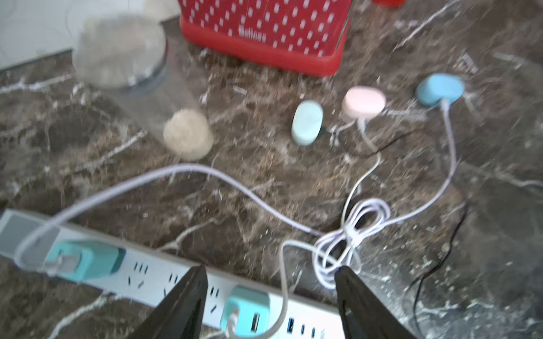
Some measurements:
### What is the vector from the point where the gripper's fingertips close together to the plugged adapter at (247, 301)? Camera axes: x right, y down, z forward. Unit: centimeters.
-1.8, 5.7, 6.9

### Express the white power strip's location in a fingertip-centered frame whose axes match the camera (x right, y down, z forward). Units: centimeters.
-13.1, 5.6, 11.4

### Using the camera axes x right, y down, z forward, what are the x, y, z coordinates of the teal charger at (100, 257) in centimeters?
-16.2, 7.9, 18.2

